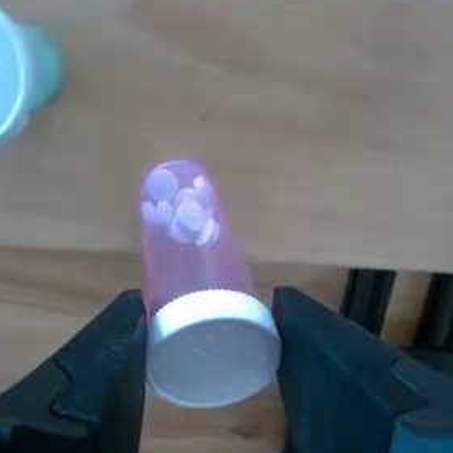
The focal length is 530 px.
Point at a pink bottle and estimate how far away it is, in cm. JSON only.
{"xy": [213, 352], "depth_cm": 9.4}
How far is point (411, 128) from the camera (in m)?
0.157
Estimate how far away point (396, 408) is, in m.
0.061
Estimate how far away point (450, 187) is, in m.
0.163
